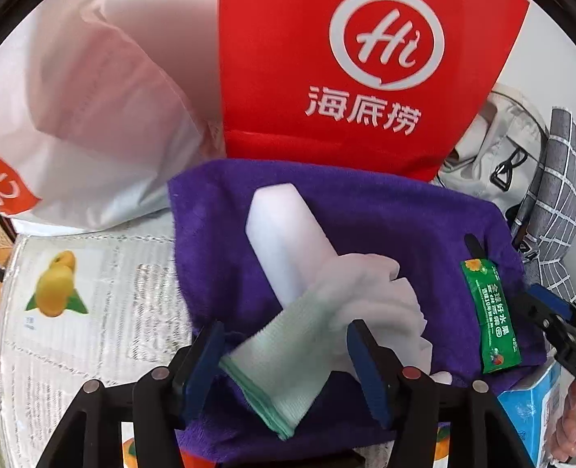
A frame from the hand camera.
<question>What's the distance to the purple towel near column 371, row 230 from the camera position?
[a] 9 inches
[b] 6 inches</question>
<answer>[a] 9 inches</answer>
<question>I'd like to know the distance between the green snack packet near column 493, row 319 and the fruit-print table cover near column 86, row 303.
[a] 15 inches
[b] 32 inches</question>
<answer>[a] 15 inches</answer>
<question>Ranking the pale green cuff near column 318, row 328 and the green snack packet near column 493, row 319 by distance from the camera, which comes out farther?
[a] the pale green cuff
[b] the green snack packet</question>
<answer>[b] the green snack packet</answer>
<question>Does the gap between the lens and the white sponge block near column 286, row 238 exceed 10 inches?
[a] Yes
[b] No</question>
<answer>[b] No</answer>
